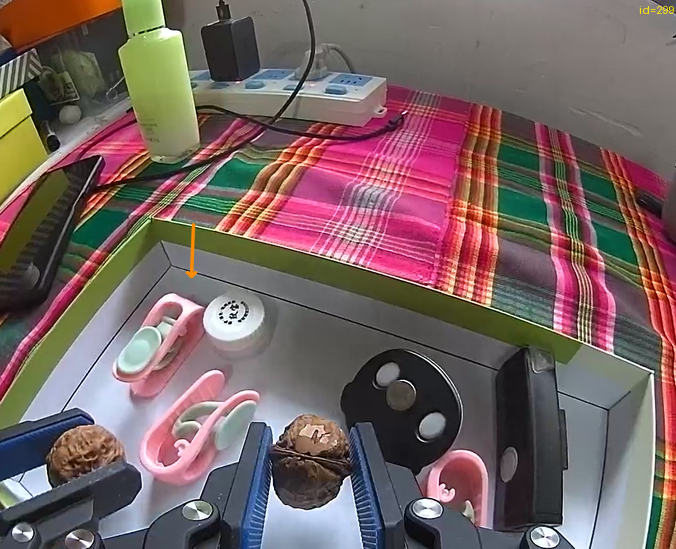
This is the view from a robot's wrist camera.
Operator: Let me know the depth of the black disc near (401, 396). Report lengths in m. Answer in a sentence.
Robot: From the lens, the black disc near (401, 396) is about 0.125 m away.
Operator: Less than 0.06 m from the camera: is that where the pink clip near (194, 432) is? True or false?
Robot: False
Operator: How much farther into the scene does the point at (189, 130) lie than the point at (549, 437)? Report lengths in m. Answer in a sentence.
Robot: The point at (189, 130) is farther from the camera than the point at (549, 437) by 0.173 m.
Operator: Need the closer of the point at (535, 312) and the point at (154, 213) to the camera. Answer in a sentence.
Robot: Of the point at (154, 213) and the point at (535, 312), the one nearer the lens is the point at (535, 312).
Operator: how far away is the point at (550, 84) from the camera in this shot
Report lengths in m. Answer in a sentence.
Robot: The point at (550, 84) has a depth from the camera of 0.386 m.
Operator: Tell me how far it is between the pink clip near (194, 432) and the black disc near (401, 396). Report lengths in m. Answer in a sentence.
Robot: The vector from the pink clip near (194, 432) to the black disc near (401, 396) has a length of 0.076 m.
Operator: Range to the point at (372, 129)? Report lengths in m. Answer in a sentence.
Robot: The point at (372, 129) is at a depth of 0.318 m.
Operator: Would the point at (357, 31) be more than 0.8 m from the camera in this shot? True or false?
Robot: False
